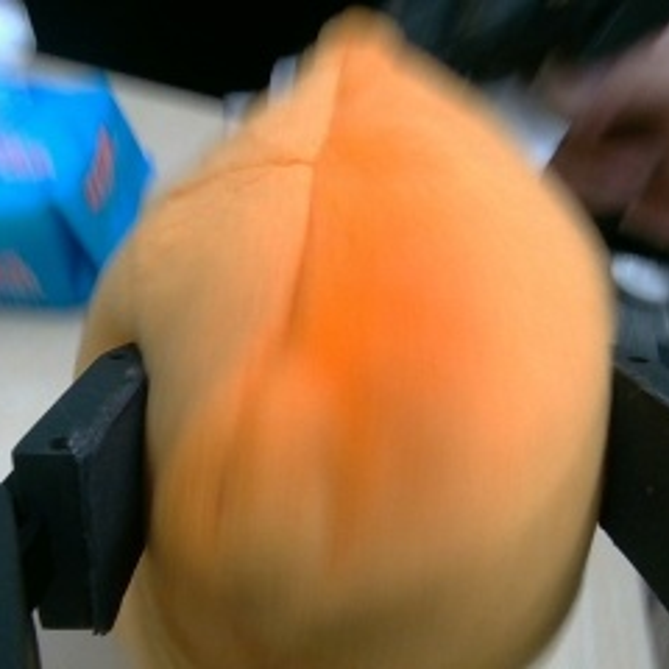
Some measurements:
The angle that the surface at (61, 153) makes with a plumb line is 76 degrees.
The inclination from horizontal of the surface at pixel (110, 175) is 72 degrees.
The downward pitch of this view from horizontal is 41 degrees.
